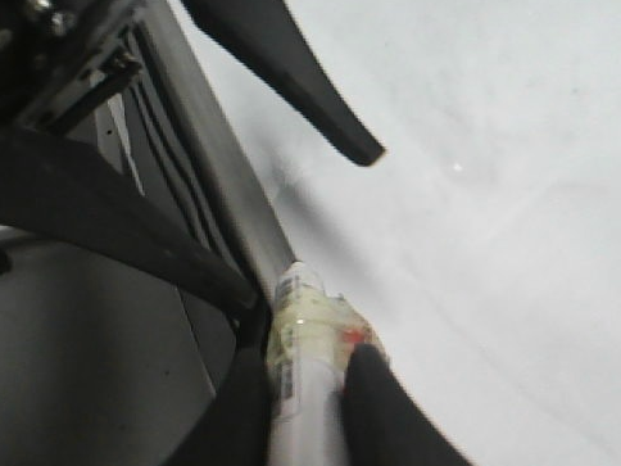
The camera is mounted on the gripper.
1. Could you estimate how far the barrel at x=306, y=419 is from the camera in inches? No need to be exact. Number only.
4
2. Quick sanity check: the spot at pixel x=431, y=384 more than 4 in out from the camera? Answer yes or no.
yes
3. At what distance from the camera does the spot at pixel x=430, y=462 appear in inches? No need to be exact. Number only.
3
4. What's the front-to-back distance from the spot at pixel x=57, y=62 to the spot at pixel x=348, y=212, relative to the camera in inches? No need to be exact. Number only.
5
